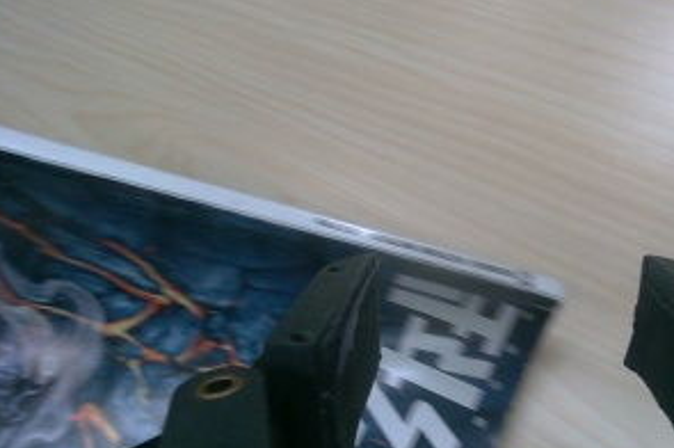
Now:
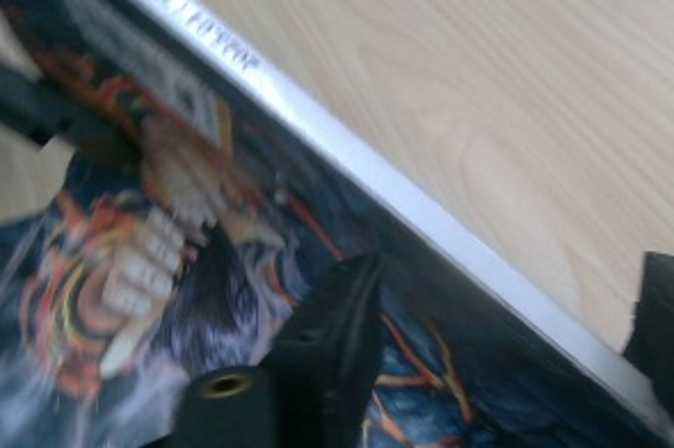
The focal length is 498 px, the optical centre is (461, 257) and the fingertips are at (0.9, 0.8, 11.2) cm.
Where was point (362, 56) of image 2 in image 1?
[79, 122]
